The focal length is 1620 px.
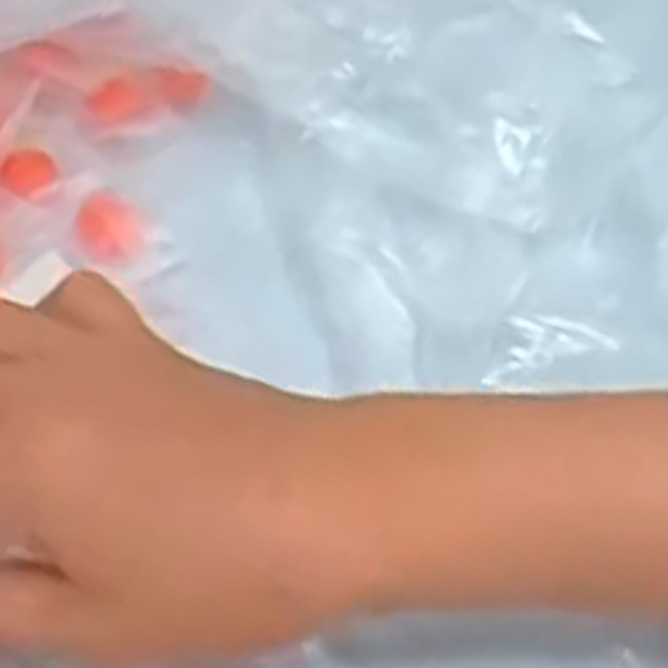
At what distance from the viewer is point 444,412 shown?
1.275ft

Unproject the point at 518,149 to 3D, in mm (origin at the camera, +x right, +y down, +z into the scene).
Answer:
(62, -62, 536)

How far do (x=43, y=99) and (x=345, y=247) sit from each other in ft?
0.407

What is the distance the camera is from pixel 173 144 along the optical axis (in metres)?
0.562

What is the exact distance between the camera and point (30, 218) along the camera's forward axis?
52.0 centimetres

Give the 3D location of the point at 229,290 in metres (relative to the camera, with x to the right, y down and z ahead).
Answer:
(-0.033, -0.014, 0.519)

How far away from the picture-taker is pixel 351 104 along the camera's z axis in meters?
0.525

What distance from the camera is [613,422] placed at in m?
0.383

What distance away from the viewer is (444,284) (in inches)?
20.16

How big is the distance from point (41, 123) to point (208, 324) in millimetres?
98

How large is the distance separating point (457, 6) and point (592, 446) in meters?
0.194

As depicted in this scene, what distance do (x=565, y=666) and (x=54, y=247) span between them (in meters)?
0.214

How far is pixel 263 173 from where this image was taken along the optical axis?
0.555 metres

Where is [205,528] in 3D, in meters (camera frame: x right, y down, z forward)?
(-0.028, 0.043, 0.364)

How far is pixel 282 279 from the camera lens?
0.518 m

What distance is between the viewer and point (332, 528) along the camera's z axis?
0.364m
